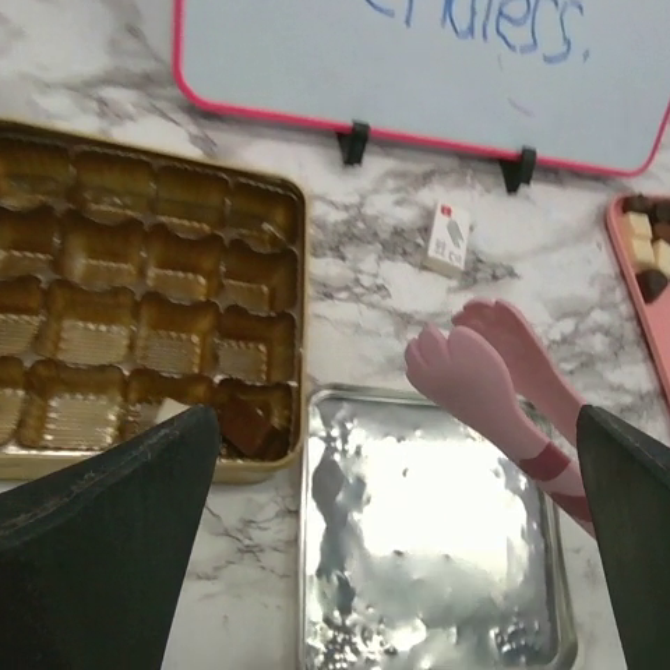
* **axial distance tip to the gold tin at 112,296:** 14.8 cm.
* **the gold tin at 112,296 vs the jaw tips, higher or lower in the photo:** Higher.
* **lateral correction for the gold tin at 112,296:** Left.
